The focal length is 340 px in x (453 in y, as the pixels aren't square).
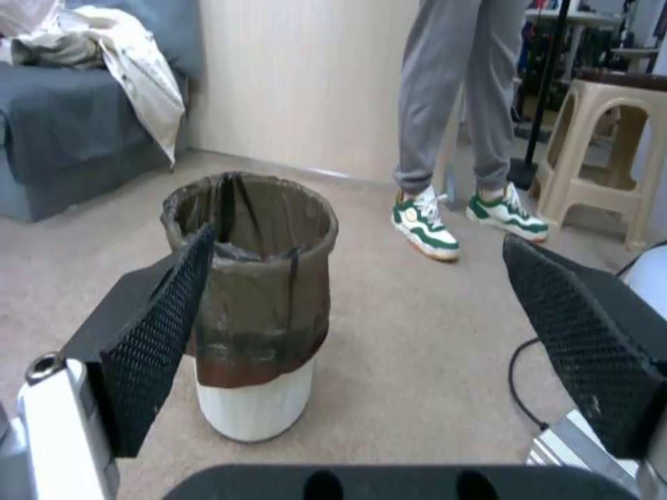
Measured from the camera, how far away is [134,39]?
121.1 cm

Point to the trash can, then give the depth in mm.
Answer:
(253, 305), 411 mm

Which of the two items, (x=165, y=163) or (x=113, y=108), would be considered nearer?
(x=113, y=108)

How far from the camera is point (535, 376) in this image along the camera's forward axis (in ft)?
2.291

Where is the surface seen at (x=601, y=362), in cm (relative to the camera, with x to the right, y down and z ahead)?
(6.2, 2.0, 7.9)

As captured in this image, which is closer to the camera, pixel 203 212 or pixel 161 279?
pixel 161 279

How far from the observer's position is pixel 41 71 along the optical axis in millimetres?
1016

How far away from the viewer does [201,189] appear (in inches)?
21.82

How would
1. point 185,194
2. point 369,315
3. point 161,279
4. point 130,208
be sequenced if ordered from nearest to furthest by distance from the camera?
1. point 161,279
2. point 185,194
3. point 369,315
4. point 130,208

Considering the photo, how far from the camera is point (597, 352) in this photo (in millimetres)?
81

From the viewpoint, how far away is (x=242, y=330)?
419 millimetres

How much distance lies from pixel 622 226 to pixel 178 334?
73.92 inches

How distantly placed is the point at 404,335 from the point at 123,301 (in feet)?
2.366

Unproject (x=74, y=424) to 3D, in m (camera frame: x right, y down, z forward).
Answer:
(-0.044, 0.022, 0.057)

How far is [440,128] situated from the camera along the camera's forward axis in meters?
1.012

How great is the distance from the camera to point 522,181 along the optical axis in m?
1.690

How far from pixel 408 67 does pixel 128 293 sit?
1.009 metres

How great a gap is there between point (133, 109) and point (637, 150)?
6.316ft
